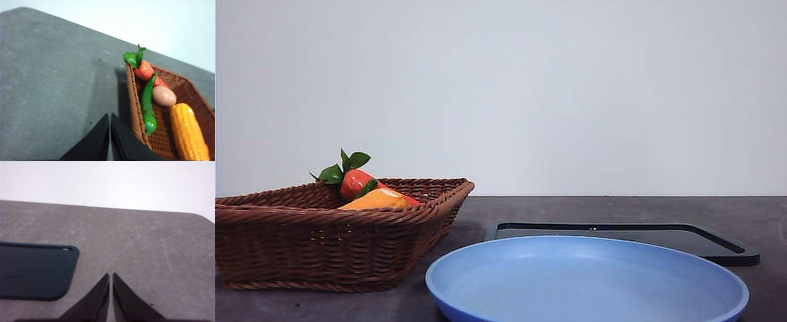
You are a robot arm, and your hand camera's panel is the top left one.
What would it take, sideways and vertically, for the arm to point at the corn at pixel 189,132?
Right: 0.131 metres / down: 0.100 metres
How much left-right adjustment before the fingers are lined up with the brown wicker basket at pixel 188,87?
Right: 0.211 metres
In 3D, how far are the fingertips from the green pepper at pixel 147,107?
0.189 metres
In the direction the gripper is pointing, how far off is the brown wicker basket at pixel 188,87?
0.276 metres
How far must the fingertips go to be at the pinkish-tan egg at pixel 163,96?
0.252 metres
